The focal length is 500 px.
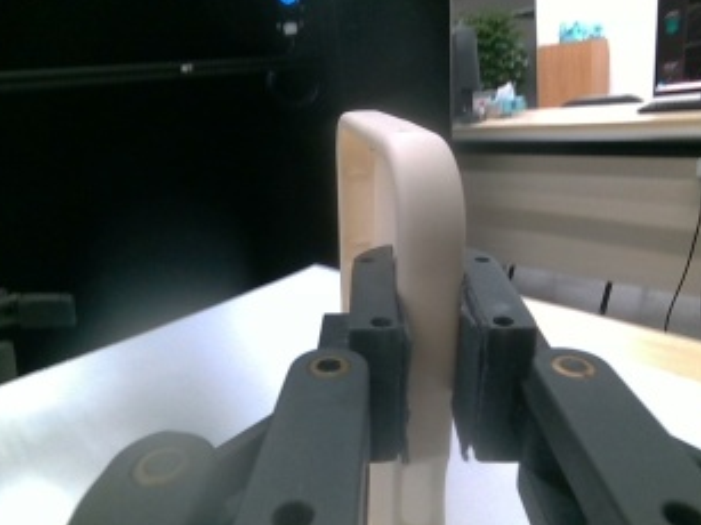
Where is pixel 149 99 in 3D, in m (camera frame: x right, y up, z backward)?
(-0.525, 0.429, -1.319)

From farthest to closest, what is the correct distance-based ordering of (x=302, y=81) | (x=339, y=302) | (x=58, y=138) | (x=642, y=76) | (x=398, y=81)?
(x=642, y=76), (x=302, y=81), (x=398, y=81), (x=58, y=138), (x=339, y=302)

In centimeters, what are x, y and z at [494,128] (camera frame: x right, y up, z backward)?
(44.6, 41.3, -150.7)

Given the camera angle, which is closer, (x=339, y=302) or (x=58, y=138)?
(x=339, y=302)

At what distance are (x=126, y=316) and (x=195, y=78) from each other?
680mm

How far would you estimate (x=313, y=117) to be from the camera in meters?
1.676

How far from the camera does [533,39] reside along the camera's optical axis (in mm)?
4435

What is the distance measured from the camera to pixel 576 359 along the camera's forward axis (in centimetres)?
7.1

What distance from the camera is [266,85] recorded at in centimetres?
154.8

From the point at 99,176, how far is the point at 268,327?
37.11 inches

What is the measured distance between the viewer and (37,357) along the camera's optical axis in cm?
125.4

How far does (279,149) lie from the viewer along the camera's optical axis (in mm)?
1614

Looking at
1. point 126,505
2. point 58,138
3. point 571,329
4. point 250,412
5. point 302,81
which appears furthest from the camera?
point 302,81

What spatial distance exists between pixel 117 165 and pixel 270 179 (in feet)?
1.519

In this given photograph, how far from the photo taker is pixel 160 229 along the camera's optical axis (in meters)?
1.410

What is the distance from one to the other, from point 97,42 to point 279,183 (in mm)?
628

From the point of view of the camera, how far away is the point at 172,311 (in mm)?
1475

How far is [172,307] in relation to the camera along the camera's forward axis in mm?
1471

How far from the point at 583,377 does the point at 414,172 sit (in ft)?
0.125

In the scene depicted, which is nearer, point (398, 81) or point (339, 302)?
point (339, 302)

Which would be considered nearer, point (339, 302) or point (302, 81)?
point (339, 302)

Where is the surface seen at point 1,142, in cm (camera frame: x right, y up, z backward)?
(-77.3, 26.6, -113.1)

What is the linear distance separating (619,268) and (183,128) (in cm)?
132.9
